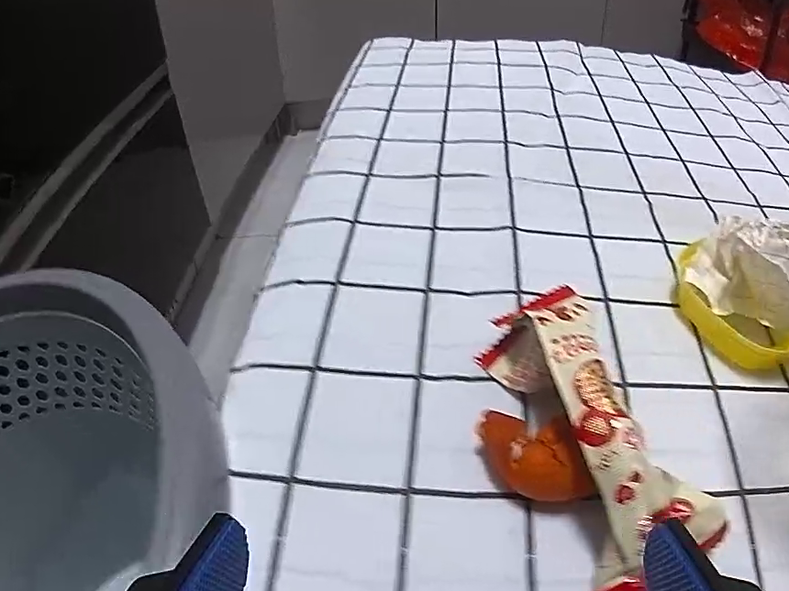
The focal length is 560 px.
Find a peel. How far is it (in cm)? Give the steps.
Location: (530, 459)
Edges: (516, 417), (551, 505)
Apparent span = √((551 − 516)² + (505 − 417)²) = 95 px
Physical span ≈ 3.0 cm
Distance = focal length × physical span ÷ apparent span = 560 × 3.0 ÷ 95 = 17.7 cm
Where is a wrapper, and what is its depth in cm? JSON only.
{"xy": [594, 416], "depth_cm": 15.3}
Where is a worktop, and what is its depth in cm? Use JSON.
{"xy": [539, 233], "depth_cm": 26.9}
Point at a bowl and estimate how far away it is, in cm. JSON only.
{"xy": [728, 336], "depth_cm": 21.2}
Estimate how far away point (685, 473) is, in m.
0.18
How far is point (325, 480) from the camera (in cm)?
18.0
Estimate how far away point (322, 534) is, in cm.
16.8
